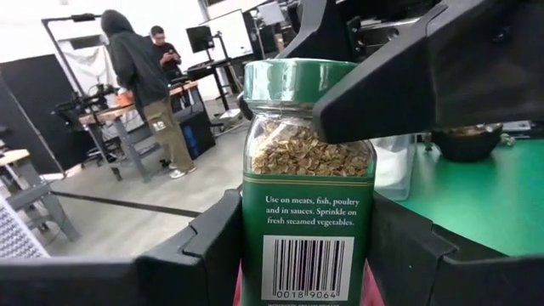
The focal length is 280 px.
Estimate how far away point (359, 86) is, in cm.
6.9
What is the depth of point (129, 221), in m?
2.754
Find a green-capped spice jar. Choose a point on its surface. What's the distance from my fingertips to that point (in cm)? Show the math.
Where the fingertips would meet: pixel (300, 204), depth ≈ 11.0 cm
Green-capped spice jar: pixel (307, 195), depth ≈ 8.1 cm
Forward = object depth − fingertip depth = 8.1 − 11.0 = -2.9 cm
Right of the fingertips ≈ -0.1 cm
Down from the fingertips ≈ -0.8 cm
Total distance = √(forward² + right² + down²) = √((-2.9)² + (-0.1)² + (-0.8)²) = 3.0 cm
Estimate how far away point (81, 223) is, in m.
3.028
